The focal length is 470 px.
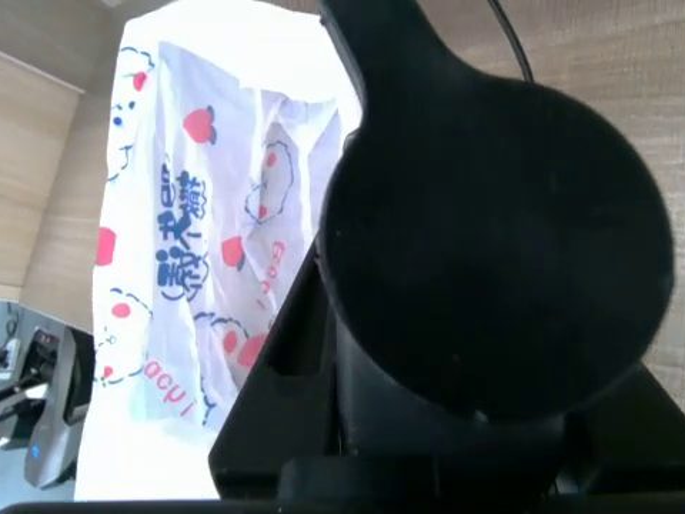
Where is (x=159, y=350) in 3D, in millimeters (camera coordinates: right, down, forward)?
(-128, 65, 338)

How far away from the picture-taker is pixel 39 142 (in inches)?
27.58

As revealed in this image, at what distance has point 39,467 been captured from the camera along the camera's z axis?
1517 millimetres

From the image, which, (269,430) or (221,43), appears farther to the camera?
(221,43)

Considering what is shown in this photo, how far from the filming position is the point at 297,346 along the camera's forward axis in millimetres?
89

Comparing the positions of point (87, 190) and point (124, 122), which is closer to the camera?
point (124, 122)

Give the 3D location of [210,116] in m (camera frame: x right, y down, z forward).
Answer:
(-0.103, -0.110, 0.374)

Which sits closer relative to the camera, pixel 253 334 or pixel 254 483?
pixel 254 483

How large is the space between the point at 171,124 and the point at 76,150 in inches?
17.05

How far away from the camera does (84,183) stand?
656mm

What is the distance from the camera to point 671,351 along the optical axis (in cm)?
18.1

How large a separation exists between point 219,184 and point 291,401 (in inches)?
12.87

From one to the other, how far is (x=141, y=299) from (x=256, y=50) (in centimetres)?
18.6

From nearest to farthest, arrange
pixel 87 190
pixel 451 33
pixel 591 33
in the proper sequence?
pixel 591 33
pixel 451 33
pixel 87 190

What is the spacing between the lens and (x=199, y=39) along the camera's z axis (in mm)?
330

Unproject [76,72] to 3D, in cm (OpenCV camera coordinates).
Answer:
(-38.6, -27.0, 70.7)

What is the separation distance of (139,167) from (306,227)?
12.1 cm

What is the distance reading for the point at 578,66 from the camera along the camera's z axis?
9.48 inches

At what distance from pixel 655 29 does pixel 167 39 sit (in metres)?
0.30

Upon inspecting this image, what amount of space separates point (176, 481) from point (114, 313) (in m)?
0.12

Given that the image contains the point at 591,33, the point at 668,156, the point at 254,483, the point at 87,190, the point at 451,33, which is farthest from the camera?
the point at 87,190

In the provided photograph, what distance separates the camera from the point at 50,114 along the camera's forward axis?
2.312ft

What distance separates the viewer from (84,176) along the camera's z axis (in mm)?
661
